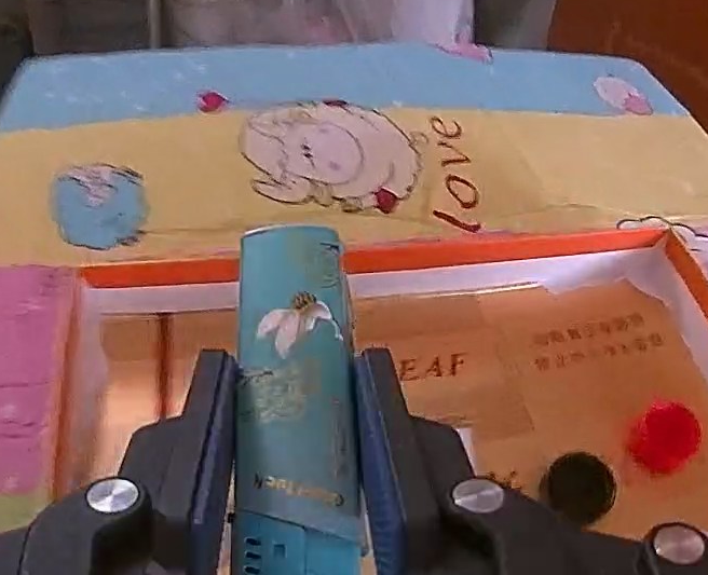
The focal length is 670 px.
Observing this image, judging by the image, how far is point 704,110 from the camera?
0.74 metres

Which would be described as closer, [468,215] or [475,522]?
[475,522]

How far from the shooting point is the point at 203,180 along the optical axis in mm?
364

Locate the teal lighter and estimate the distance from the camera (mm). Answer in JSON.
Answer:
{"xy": [296, 416], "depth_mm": 112}

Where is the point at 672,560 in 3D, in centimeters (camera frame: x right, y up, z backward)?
(3.9, -3.4, -7.0)

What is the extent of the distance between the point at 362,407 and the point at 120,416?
0.17m

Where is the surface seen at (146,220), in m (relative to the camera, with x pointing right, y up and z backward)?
(-0.109, 0.034, -0.336)

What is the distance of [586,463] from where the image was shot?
0.796 ft

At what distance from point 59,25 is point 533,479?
169.6 centimetres

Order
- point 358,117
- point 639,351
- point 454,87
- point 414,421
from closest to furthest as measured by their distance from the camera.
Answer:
point 414,421 → point 639,351 → point 358,117 → point 454,87

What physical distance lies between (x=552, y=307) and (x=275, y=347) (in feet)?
0.74

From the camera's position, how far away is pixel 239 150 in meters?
0.39

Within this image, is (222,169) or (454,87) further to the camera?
(454,87)

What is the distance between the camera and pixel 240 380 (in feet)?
0.39

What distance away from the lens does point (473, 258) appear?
305 millimetres

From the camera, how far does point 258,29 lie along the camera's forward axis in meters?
1.69

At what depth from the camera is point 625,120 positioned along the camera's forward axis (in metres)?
0.47

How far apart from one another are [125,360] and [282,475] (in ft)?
0.60
